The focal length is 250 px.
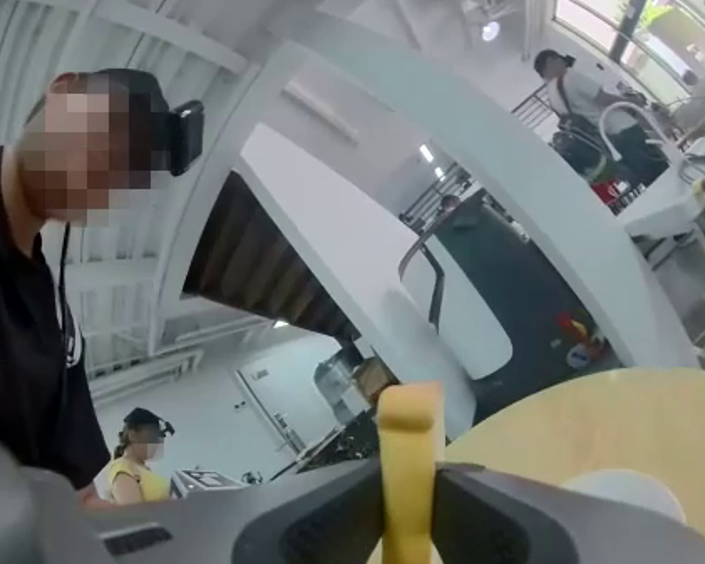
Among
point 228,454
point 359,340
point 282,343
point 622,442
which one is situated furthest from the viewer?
point 282,343

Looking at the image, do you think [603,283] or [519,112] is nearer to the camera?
[603,283]

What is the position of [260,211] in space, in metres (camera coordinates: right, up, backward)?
(-0.747, 0.576, -2.088)

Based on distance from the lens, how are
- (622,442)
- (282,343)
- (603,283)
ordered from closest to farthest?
1. (622,442)
2. (603,283)
3. (282,343)

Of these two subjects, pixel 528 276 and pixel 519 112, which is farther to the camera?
pixel 519 112

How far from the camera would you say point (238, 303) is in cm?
265.7

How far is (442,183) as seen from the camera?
618.1 centimetres

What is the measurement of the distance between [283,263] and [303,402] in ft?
7.742

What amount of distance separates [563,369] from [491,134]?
98.7cm

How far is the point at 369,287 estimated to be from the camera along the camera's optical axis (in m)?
1.417

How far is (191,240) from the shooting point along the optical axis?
190.4cm

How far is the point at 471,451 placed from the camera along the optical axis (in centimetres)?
32.5

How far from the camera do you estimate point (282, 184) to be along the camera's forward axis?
1721 millimetres

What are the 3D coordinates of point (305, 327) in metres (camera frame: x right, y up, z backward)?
(-0.589, -0.545, -3.142)

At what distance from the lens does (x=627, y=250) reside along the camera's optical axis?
18.39 inches

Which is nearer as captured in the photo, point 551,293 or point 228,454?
point 551,293

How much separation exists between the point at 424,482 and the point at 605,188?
11.709 ft

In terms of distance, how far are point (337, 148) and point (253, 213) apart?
483.9 centimetres

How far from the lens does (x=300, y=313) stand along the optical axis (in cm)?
297.8

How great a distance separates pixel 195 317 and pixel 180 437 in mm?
1395

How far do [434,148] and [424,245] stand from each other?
6.274 m

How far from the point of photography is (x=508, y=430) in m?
0.295

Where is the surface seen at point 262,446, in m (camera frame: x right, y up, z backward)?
(-1.264, -2.037, -2.840)
